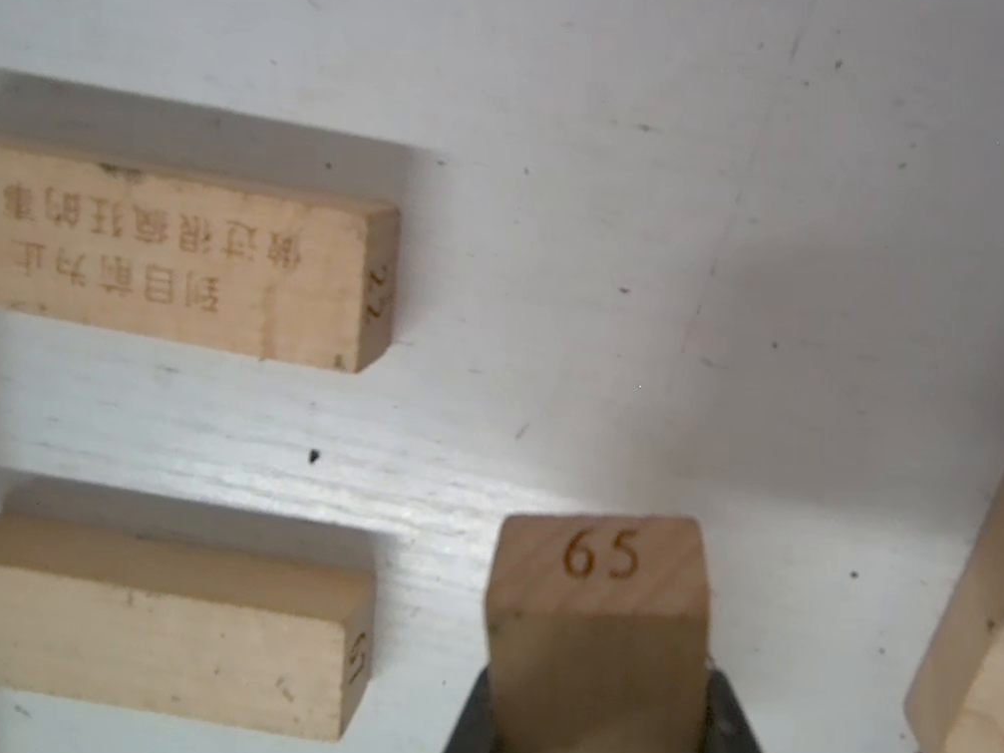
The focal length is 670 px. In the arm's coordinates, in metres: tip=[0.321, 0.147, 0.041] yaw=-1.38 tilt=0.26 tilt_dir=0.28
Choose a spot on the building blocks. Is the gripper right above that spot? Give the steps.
Building blocks: at (142, 249)
Going straight down, the gripper lands at: (601, 710)
Offset right in the image ~ -0.070 m
Offset up in the image ~ 0.058 m
Image right, in the arm's axes = (cos(yaw), sin(yaw)) = (cos(-1.38), sin(-1.38)) = (0.190, -0.982)
Image up, in the arm's axes = (-sin(yaw), cos(yaw)) = (0.982, 0.190)
Move = offset right * image right + offset up * image up = -0.070 * (0.190, -0.982) + 0.058 * (0.982, 0.190) = (0.044, 0.080) m
New position = tip + move = (0.321, 0.147) + (0.044, 0.080) = (0.365, 0.227) m
Distance to move = sqrt(0.044**2 + 0.080**2) = 0.091 m
Lined up (within 0.02 m)? 0.091 >= 0.02, so no
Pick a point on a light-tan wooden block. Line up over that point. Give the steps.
Light-tan wooden block: at (596, 591)
Going straight down, the gripper lands at: (601, 710)
Offset right in the image ~ -0.001 m
Offset up in the image ~ 0.028 m
Image right, in the arm's axes = (cos(yaw), sin(yaw)) = (cos(-1.38), sin(-1.38)) = (0.190, -0.982)
Image up, in the arm's axes = (-sin(yaw), cos(yaw)) = (0.982, 0.190)
Move = offset right * image right + offset up * image up = -0.001 * (0.190, -0.982) + 0.028 * (0.982, 0.190) = (0.027, 0.006) m
New position = tip + move = (0.321, 0.147) + (0.027, 0.006) = (0.348, 0.153) m
Distance to move = sqrt(0.027**2 + 0.006**2) = 0.028 m
Lined up already (within 0.02 m)? 0.028 >= 0.02, so no
